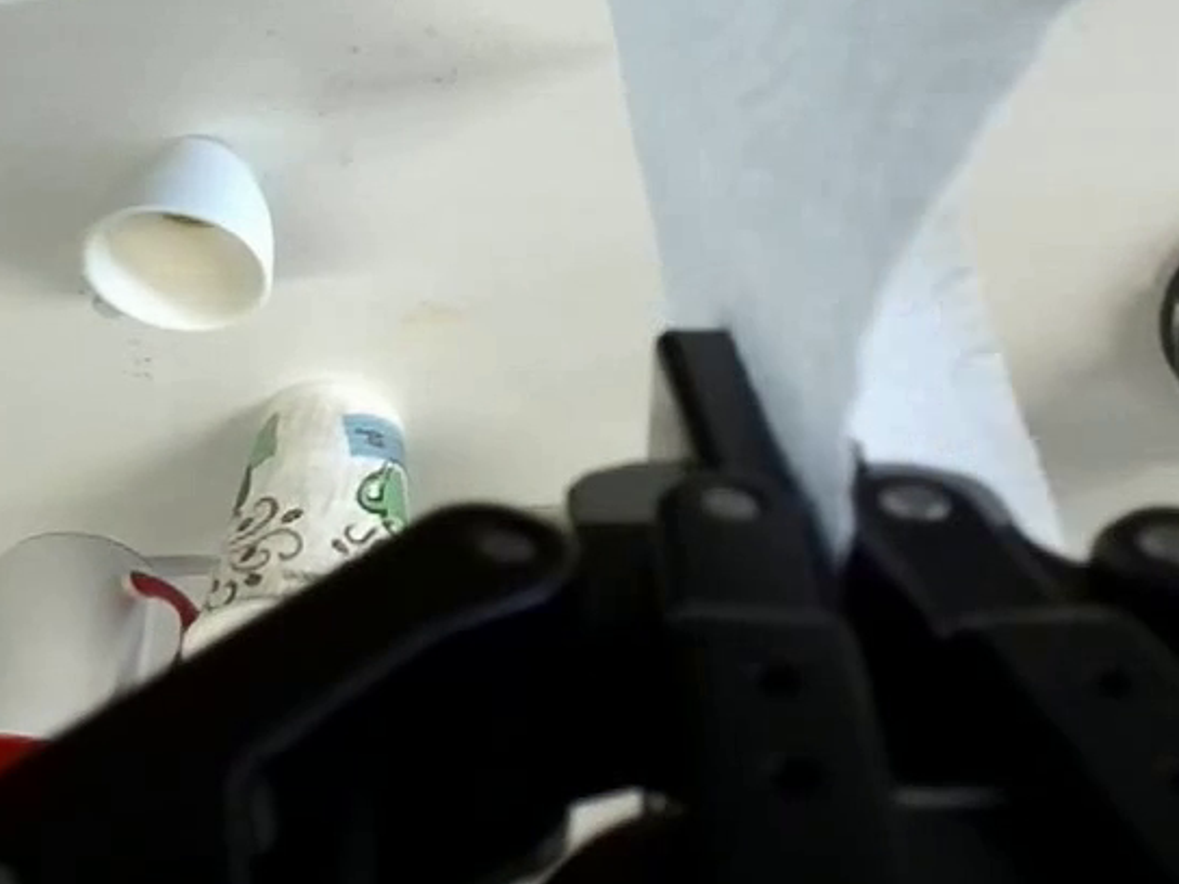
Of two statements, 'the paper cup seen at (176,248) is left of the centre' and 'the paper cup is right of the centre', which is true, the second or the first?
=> The first
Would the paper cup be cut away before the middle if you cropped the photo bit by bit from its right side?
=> No
